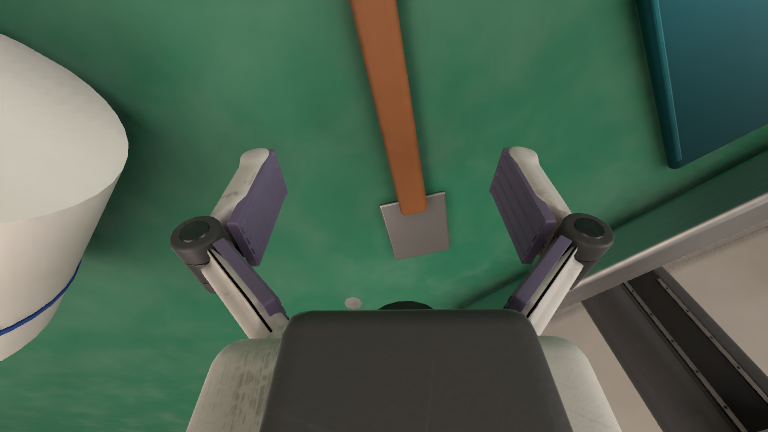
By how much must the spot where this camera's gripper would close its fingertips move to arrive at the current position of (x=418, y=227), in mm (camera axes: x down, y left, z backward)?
(29, -22, -77)

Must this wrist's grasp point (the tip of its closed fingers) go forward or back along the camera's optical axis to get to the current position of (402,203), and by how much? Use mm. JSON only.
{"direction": "forward", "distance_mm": 53}

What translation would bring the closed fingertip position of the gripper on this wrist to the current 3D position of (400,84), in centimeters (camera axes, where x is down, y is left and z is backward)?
(-4.0, -0.5, -0.3)

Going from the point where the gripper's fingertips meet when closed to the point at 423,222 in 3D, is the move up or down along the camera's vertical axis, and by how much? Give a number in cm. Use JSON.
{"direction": "down", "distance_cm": 2.6}

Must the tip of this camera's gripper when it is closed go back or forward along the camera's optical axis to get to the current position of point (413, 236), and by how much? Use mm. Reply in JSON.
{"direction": "forward", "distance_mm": 83}

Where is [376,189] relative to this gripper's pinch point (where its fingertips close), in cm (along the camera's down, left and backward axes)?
(0.4, 0.7, -5.4)

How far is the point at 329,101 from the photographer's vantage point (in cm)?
14.8

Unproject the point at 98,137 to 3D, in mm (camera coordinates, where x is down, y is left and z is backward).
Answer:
(-32, 117, -122)

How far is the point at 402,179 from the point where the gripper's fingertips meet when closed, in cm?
4.1

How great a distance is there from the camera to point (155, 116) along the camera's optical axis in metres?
0.15

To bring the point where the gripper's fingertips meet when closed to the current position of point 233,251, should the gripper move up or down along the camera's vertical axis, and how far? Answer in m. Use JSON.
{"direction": "down", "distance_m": 0.031}

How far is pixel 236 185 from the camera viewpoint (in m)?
0.11

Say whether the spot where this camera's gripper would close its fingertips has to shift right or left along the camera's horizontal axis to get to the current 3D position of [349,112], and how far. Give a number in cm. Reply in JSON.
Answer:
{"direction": "left", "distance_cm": 2.0}

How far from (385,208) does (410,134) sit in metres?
0.06

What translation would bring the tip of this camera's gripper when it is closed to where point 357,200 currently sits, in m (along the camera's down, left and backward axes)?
(0.011, 0.020, -0.059)

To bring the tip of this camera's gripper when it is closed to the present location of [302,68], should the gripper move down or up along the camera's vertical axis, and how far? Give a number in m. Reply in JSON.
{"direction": "up", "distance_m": 0.047}

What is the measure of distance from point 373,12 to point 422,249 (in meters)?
0.16

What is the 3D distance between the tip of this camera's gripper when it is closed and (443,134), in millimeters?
50

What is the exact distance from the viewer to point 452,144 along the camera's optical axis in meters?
0.17
